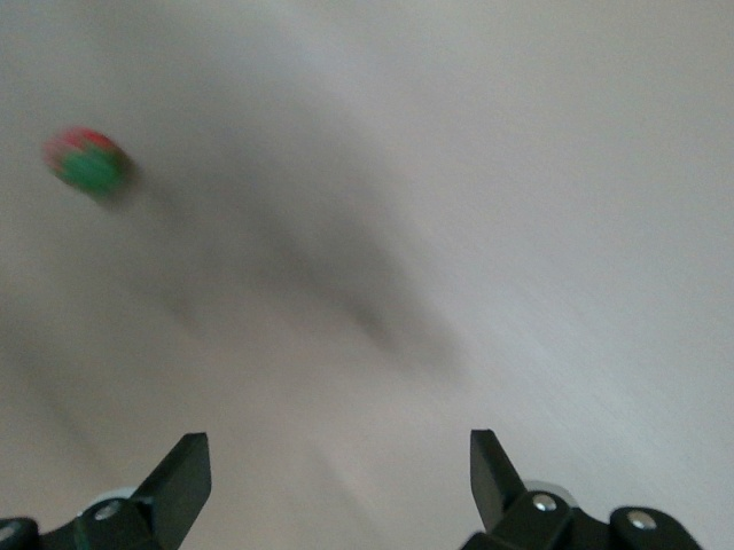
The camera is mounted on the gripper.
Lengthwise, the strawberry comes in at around 0.047 m.
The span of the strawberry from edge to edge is 0.031 m.
